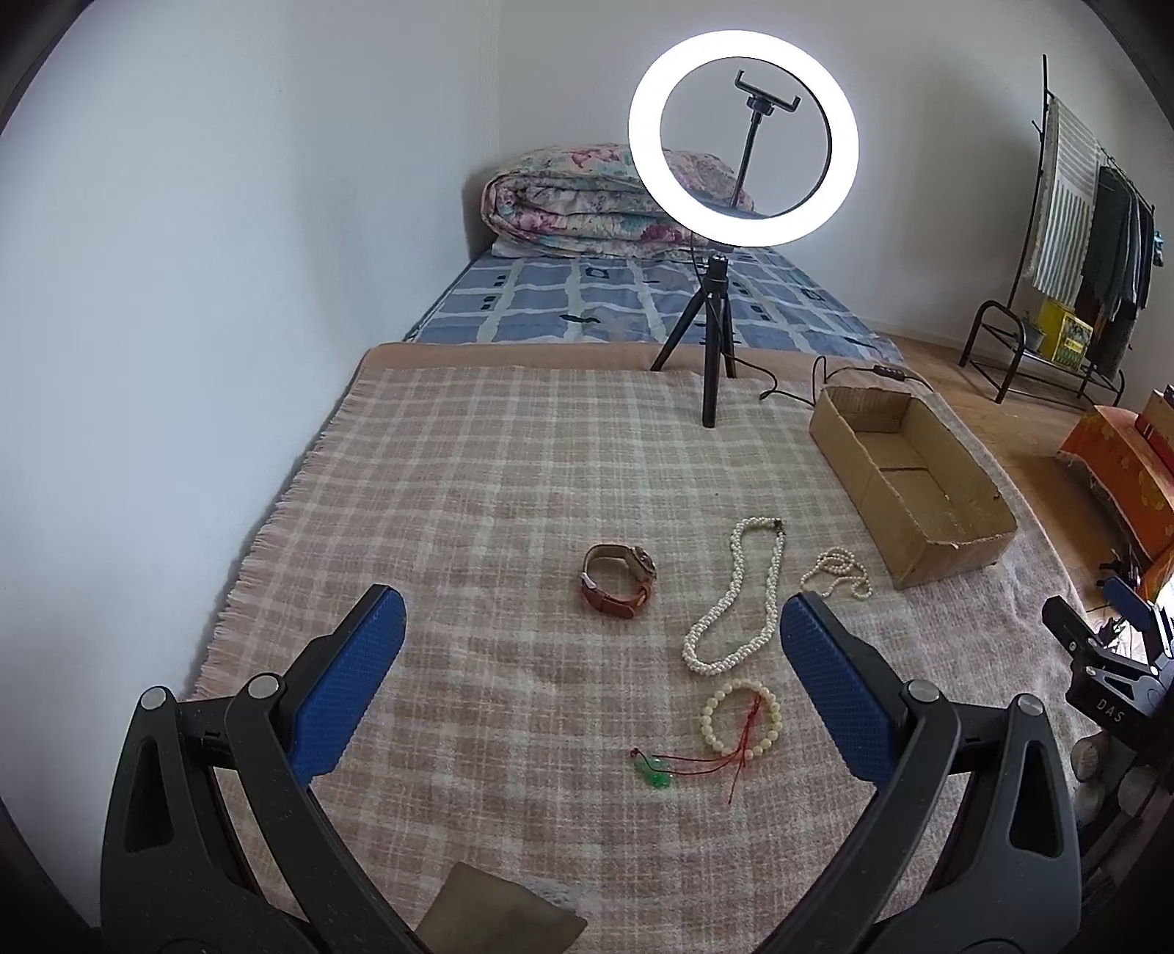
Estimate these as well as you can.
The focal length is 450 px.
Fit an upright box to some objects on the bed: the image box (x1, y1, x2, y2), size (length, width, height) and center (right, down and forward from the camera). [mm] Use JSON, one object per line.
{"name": "brown leather watch", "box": [580, 544, 656, 619], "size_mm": [59, 54, 18], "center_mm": [24, 81, 347]}

